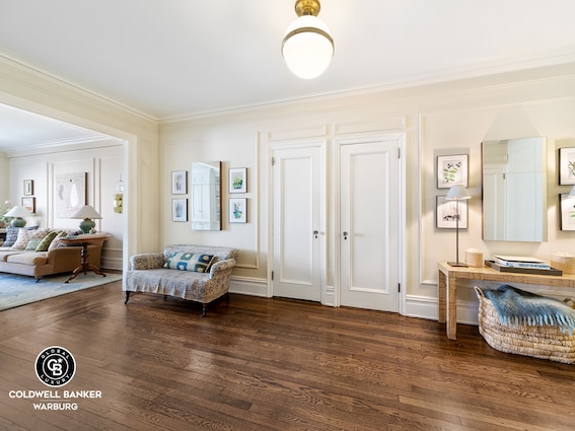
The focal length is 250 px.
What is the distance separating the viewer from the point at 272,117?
366 centimetres

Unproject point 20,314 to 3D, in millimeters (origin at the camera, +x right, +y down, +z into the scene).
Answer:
(-3147, 1179, 3164)

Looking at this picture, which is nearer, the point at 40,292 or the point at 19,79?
the point at 19,79

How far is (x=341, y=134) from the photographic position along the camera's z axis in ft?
10.7

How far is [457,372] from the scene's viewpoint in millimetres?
1880

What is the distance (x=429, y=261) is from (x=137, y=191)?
14.4 ft

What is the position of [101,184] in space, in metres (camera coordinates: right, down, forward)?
(-4.00, -0.69, 5.68)

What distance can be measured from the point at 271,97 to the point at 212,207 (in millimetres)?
1854

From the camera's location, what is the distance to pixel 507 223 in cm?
253

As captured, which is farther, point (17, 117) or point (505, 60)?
point (17, 117)

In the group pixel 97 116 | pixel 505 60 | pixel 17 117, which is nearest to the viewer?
pixel 505 60

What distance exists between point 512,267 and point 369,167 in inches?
70.0

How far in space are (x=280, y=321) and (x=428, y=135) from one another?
279 centimetres

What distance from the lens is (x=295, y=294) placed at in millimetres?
3546

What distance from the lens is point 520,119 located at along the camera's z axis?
254 centimetres

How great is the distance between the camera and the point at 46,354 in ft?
7.38

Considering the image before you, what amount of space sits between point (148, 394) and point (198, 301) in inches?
57.2

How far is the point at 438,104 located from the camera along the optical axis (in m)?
2.83

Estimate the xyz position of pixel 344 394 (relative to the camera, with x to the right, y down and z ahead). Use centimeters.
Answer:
(40, 122, 168)

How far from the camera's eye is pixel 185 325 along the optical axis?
2.84 m

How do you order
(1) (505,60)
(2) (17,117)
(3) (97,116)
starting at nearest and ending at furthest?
(1) (505,60)
(3) (97,116)
(2) (17,117)

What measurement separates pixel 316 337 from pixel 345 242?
1.25 meters

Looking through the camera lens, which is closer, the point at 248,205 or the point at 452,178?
the point at 452,178
